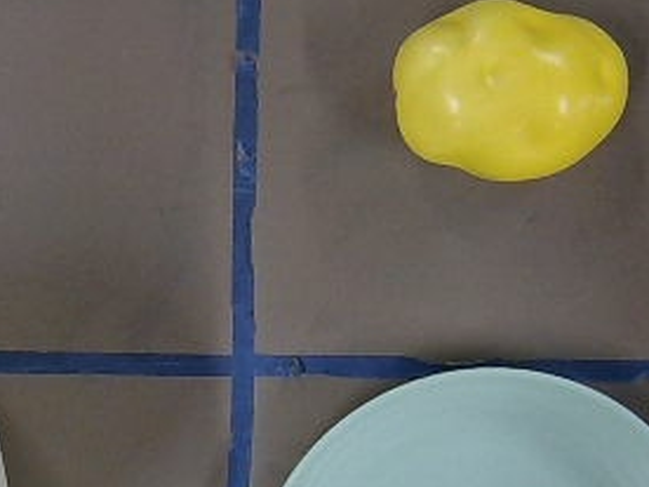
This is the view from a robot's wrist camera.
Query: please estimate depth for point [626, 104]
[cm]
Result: 49.1 centimeters
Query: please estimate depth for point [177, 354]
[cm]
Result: 47.9 centimeters
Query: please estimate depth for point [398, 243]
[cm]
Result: 48.6 centimeters
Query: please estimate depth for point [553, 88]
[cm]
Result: 44.0 centimeters
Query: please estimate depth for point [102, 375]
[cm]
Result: 47.6 centimeters
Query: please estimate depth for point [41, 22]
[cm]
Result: 46.5 centimeters
